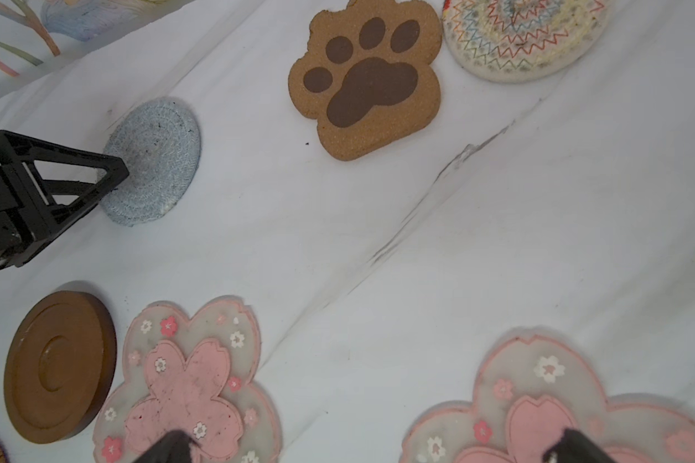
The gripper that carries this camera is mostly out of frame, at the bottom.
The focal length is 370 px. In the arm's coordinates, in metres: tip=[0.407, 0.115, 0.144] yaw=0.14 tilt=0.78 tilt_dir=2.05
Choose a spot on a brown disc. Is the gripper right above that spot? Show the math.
Brown disc: pixel (63, 347)
Where the gripper would land: (436, 392)
Gap right in the image ≈ -0.299 m
Gap up in the image ≈ 0.026 m
Image right, in the arm's axes = (cos(yaw), sin(yaw)) = (cos(0.14), sin(0.14)) = (0.990, 0.140)
Image up, in the arm's axes = (-sin(yaw), cos(yaw)) = (-0.140, 0.990)
Move = gap right × image right + gap up × image up = -0.299 × (0.990, 0.140) + 0.026 × (-0.140, 0.990) = (-0.300, -0.016) m
Target = tip + move = (0.407, 0.115) + (-0.300, -0.016) = (0.107, 0.099) m
Length of the move = √((-0.300)² + (-0.016)²) = 0.300 m
Lined up (within 0.02 m)? 0.300 ≥ 0.02, so no
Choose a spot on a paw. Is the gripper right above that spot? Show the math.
Paw: pixel (362, 82)
Where the gripper would land: (436, 392)
Gap right in the image ≈ -0.040 m
Gap up in the image ≈ 0.196 m
Image right, in the arm's axes = (cos(yaw), sin(yaw)) = (cos(0.14), sin(0.14)) = (0.990, 0.140)
Image up, in the arm's axes = (-sin(yaw), cos(yaw)) = (-0.140, 0.990)
Move = gap right × image right + gap up × image up = -0.040 × (0.990, 0.140) + 0.196 × (-0.140, 0.990) = (-0.067, 0.188) m
Target = tip + move = (0.407, 0.115) + (-0.067, 0.188) = (0.340, 0.303) m
Length of the move = √((-0.067)² + 0.188²) = 0.200 m
Lined up (within 0.02 m)? 0.200 ≥ 0.02, so no
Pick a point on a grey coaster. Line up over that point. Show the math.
Grey coaster: pixel (156, 139)
Where the gripper would land: (436, 392)
Gap right in the image ≈ -0.232 m
Gap up in the image ≈ 0.189 m
Image right, in the arm's axes = (cos(yaw), sin(yaw)) = (cos(0.14), sin(0.14)) = (0.990, 0.140)
Image up, in the arm's axes = (-sin(yaw), cos(yaw)) = (-0.140, 0.990)
Move = gap right × image right + gap up × image up = -0.232 × (0.990, 0.140) + 0.189 × (-0.140, 0.990) = (-0.256, 0.155) m
Target = tip + move = (0.407, 0.115) + (-0.256, 0.155) = (0.151, 0.270) m
Length of the move = √((-0.256)² + 0.155²) = 0.299 m
Lined up before moving (within 0.02 m)? 0.299 ≥ 0.02, so no
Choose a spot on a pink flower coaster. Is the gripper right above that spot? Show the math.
Pink flower coaster: pixel (189, 363)
Where the gripper would land: (436, 392)
Gap right in the image ≈ -0.177 m
Gap up in the image ≈ 0.015 m
Image right, in the arm's axes = (cos(yaw), sin(yaw)) = (cos(0.14), sin(0.14)) = (0.990, 0.140)
Image up, in the arm's axes = (-sin(yaw), cos(yaw)) = (-0.140, 0.990)
Move = gap right × image right + gap up × image up = -0.177 × (0.990, 0.140) + 0.015 × (-0.140, 0.990) = (-0.177, -0.010) m
Target = tip + move = (0.407, 0.115) + (-0.177, -0.010) = (0.230, 0.105) m
Length of the move = √((-0.177)² + (-0.010)²) = 0.177 m
Lined up (within 0.02 m)? 0.177 ≥ 0.02, so no
